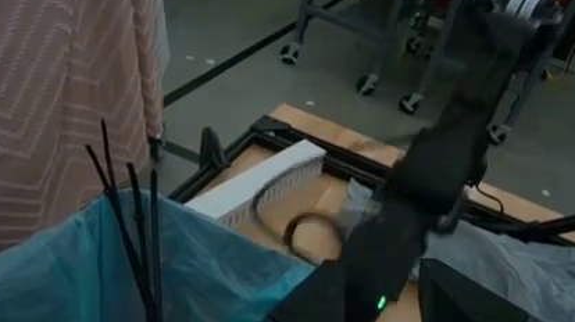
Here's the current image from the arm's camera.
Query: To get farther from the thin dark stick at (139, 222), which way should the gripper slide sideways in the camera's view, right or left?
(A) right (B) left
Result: A
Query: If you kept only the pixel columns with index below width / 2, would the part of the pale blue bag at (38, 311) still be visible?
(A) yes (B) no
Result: A
